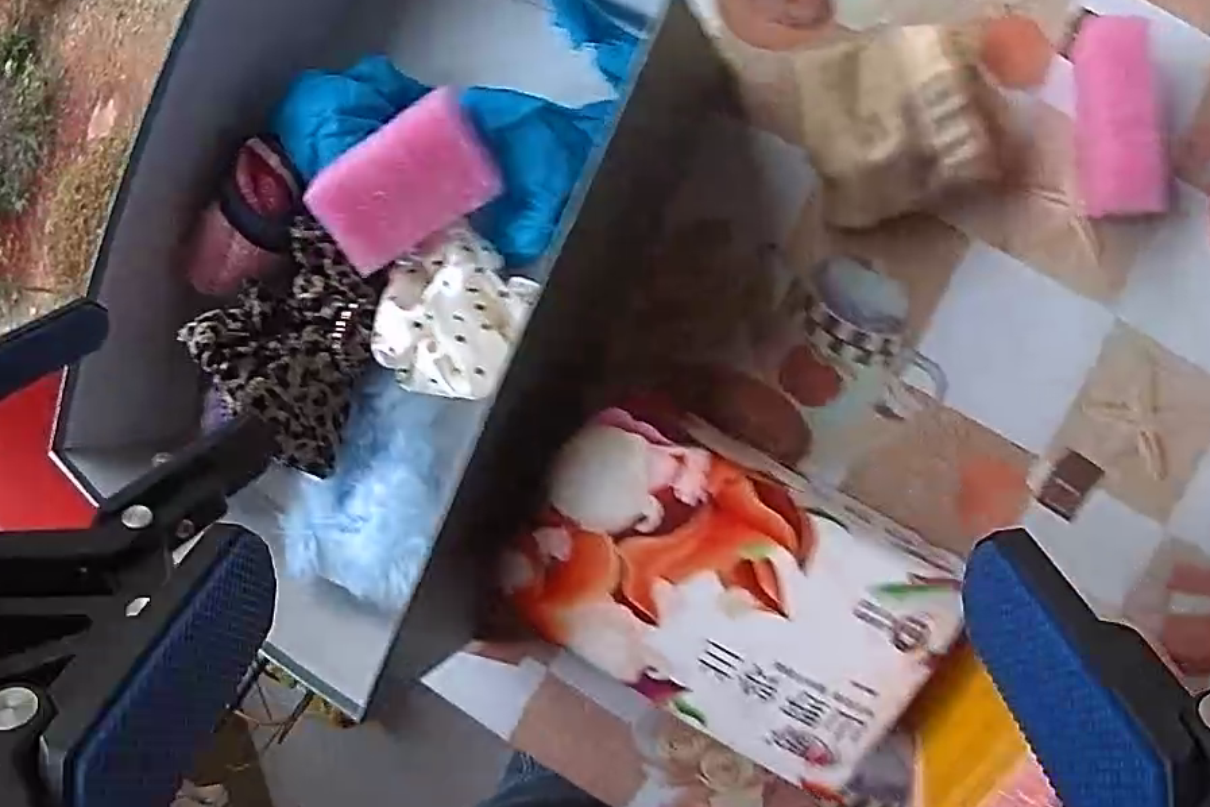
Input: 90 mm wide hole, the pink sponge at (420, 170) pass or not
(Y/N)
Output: Y.
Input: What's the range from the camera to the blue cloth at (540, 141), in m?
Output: Roughly 0.304 m.
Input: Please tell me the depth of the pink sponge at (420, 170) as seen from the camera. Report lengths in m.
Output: Roughly 0.301 m.
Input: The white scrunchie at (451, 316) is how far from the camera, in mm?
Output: Roughly 299 mm.
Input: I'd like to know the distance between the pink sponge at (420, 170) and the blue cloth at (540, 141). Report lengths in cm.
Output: Roughly 4.6 cm.
